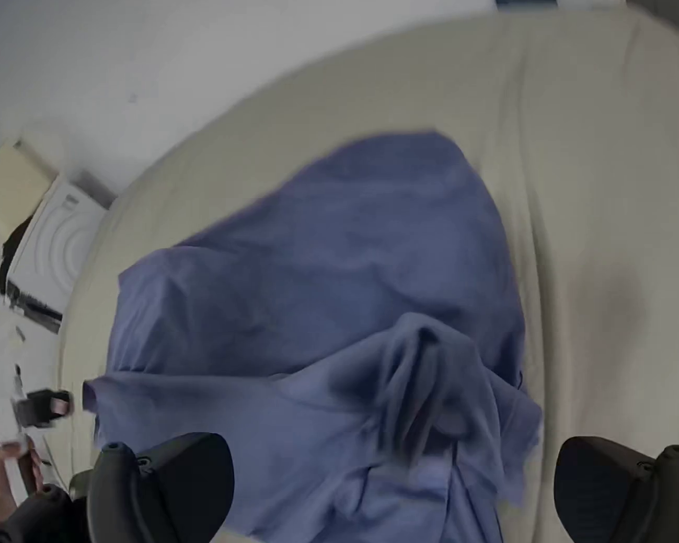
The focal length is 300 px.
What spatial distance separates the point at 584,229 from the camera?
0.17 metres

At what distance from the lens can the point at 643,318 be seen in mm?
122

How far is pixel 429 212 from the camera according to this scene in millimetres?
233

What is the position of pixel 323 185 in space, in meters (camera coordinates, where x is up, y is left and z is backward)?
(0.092, 0.019, -0.315)

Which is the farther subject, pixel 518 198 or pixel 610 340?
pixel 518 198

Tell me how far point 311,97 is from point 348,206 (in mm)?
369

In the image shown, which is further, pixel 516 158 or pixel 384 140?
pixel 384 140

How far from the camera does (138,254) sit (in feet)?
1.90

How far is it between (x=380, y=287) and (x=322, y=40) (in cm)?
82.8

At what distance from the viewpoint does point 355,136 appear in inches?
14.25

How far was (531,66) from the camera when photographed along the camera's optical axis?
0.911 feet

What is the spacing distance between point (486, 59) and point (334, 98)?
25.4 cm

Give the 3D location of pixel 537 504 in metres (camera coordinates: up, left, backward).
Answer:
(-0.140, -0.113, -0.112)

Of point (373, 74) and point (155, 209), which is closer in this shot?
point (373, 74)

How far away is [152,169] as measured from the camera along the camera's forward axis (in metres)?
0.99

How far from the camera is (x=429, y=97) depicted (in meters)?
0.33

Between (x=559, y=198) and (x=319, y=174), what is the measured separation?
0.804ft

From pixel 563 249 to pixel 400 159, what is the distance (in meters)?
0.18

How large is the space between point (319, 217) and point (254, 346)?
142 millimetres

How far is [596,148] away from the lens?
0.612 ft

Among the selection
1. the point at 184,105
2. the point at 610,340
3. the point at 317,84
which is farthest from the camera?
the point at 184,105

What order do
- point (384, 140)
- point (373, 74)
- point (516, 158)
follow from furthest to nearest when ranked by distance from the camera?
1. point (373, 74)
2. point (384, 140)
3. point (516, 158)

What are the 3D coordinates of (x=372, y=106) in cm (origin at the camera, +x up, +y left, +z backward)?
(23.6, -3.9, -38.4)
